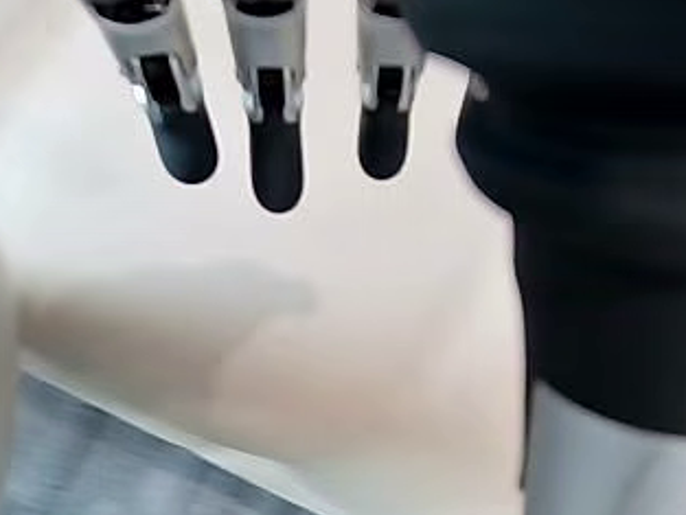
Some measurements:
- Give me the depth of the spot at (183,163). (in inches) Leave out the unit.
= 5.7
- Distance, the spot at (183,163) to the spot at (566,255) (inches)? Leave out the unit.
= 4.0
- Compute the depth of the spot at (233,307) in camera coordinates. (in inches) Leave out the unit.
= 8.2
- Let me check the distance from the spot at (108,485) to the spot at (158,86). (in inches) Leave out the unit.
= 18.5
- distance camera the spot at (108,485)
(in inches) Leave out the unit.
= 20.5
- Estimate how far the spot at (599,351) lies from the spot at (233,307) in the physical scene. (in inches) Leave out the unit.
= 6.2
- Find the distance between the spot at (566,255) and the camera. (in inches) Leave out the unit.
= 2.4
